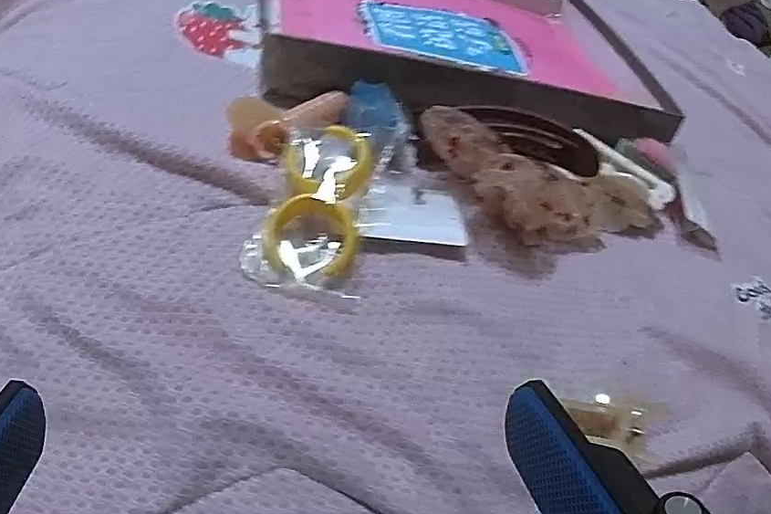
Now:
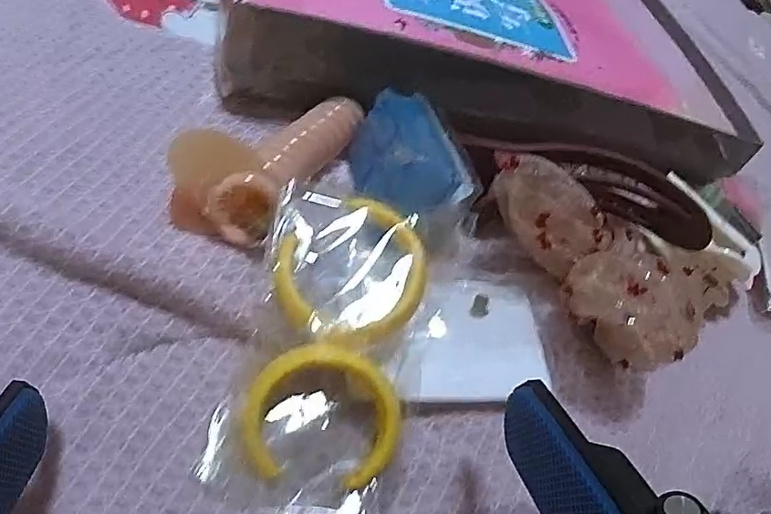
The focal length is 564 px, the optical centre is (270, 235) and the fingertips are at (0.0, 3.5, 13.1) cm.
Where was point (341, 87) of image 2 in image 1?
[338, 85]
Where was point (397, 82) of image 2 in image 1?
[370, 78]
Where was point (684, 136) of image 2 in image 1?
[619, 118]
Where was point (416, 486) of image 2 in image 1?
[372, 286]
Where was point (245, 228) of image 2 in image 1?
[273, 152]
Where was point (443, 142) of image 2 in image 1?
[393, 105]
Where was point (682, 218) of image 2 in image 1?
[581, 153]
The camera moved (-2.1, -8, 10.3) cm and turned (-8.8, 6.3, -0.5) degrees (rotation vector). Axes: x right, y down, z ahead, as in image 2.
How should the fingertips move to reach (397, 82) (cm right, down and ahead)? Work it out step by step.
Same point in image 1: (370, 78)
Lens distortion: small
Without the rotation = (370, 78) rotated by (8.8, -6.3, 0.5) degrees = (313, -17)
Disparity in y = -17 - 82 = -99 px
Pixels from centre = -17 - 235 = -252 px
Depth = (focal length * move down - pixels from centre * move ahead) / disparity = (564 * (-8) - (-252) * 10.3) / (-99) = (-4512 - (-2595.6)) / (-99) = -1916.4 / (-99) = 19.4 cm
Right of the camera: about 4.5 cm
Down from the camera: about -5.5 cm
From the fingertips = (right, down, depth) - fingertips = (4.5, -5.5, 19.4) - (0.0, 3.5, 13.1) = (4.5, -9.0, 6.3) cm
Would closing now pinch that exact spot? no
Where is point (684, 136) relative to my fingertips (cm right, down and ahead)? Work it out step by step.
Same point in image 1: (619, 118)
Lens distortion: too large to triangulate
Estimated depth: about 21.3 cm
Right of the camera: about 19.8 cm
Down from the camera: about -4.7 cm
From the fingertips = (right, down, depth) - fingertips = (19.8, -4.7, 21.3) - (0.0, 3.5, 13.1) = (19.8, -8.2, 8.2) cm
Would closing now pinch that exact spot? no
